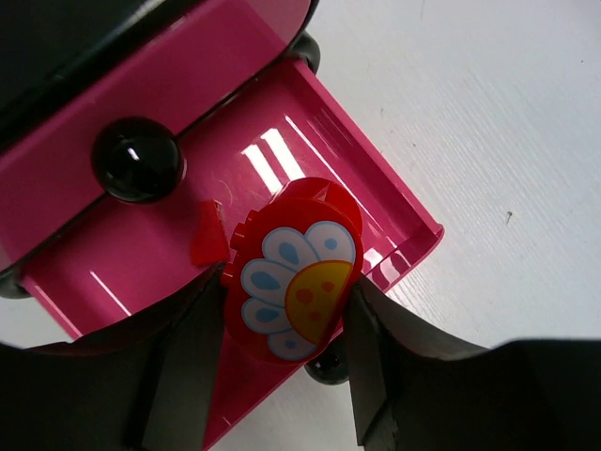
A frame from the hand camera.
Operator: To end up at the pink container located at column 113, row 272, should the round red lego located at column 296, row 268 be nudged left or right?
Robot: left
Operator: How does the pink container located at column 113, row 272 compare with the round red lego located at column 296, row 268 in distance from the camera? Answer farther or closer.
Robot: farther
